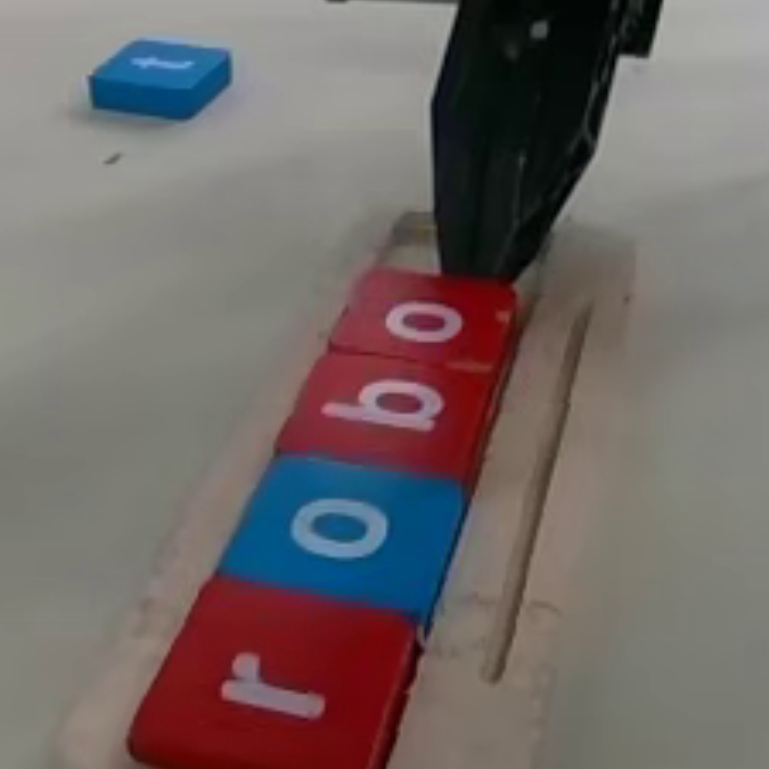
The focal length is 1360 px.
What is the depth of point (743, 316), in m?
0.278
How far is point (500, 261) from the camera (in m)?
0.275
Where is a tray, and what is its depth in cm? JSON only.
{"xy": [487, 678], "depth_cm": 19.3}
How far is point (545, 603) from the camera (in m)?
0.204
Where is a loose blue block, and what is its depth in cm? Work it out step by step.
Position in the image: (155, 76)
Edge pixels: (94, 74), (227, 85)
Apparent size = √((227 - 94)² + (85 - 74)²) = 133 px
Physical size ≈ 3.7 cm
Depth = focal length · physical size / apparent size = 1360 · 3.7 / 133 = 37.8 cm
